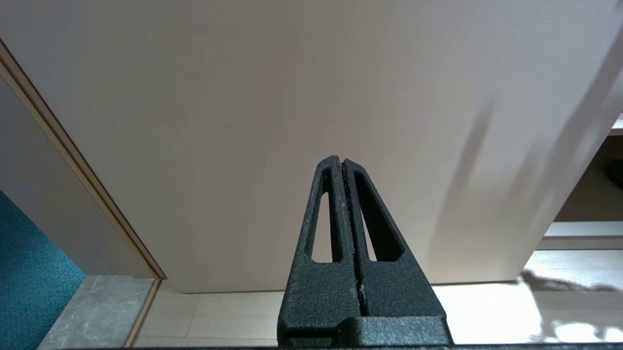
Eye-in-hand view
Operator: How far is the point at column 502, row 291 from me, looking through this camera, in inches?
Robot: 33.5in
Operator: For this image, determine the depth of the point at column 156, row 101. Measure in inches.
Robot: 20.4in
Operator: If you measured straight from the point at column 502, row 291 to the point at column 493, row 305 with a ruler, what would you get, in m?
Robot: 0.052m
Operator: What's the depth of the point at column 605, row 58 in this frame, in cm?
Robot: 45.5cm
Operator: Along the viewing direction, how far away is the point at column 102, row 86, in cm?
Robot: 50.3cm
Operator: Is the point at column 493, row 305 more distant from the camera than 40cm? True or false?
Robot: True
